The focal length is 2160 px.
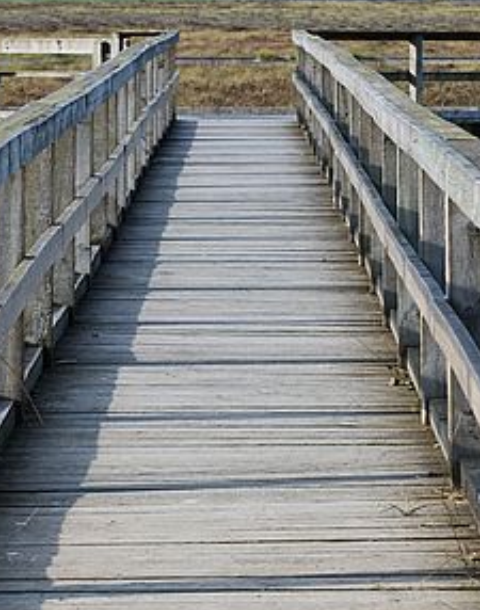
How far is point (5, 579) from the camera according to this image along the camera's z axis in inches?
218

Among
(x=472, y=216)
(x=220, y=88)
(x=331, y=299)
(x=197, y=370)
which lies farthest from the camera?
(x=220, y=88)

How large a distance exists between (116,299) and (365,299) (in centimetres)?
112

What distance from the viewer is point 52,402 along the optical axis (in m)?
7.56

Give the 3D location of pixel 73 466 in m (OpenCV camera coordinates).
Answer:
(-0.51, 0.50, 6.67)

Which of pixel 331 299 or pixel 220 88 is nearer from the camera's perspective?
pixel 331 299

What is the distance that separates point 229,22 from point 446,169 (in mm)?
72855

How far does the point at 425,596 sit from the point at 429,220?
7.76ft

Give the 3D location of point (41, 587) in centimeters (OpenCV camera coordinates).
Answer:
(-50, 72, 546)

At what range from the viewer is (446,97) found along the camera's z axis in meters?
39.1

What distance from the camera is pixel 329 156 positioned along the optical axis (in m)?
15.1

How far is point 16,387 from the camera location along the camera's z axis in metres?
7.20

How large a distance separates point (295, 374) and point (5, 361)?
1.28 metres

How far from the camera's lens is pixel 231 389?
304 inches

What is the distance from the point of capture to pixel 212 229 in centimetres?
1241

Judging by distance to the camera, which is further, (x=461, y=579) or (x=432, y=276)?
(x=432, y=276)

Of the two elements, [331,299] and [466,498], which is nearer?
[466,498]

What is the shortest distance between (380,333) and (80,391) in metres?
1.59

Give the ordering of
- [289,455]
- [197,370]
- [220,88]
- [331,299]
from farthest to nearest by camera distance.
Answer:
1. [220,88]
2. [331,299]
3. [197,370]
4. [289,455]

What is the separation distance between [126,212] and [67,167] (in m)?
3.95

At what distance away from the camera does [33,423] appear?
7225mm

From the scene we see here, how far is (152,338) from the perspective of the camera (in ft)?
28.6

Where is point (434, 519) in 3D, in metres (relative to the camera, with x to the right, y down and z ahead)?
(0.55, 0.60, 6.05)
